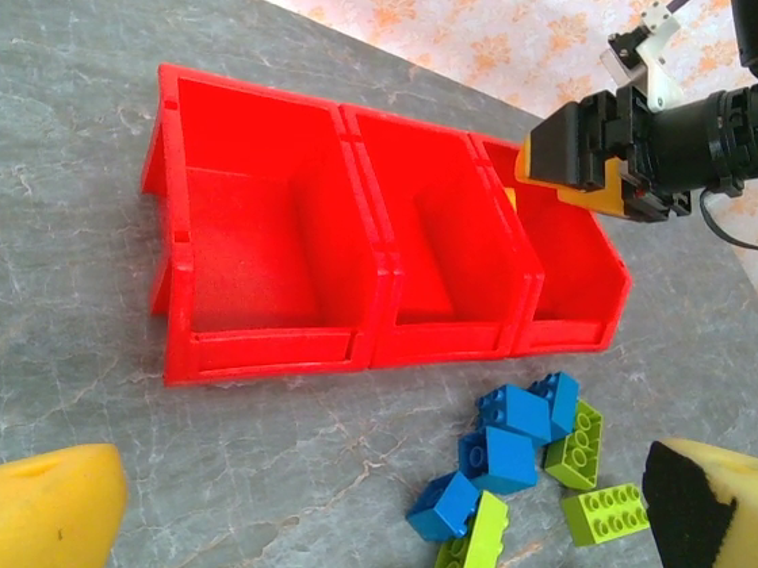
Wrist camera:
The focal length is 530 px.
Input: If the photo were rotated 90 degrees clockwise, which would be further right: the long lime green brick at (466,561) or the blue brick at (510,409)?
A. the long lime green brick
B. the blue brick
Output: B. the blue brick
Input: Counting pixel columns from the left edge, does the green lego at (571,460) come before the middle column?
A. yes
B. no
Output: B. no
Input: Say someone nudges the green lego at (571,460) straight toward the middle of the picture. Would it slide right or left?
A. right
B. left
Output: B. left
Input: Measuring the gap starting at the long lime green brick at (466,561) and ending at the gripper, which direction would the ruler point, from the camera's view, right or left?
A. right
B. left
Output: B. left
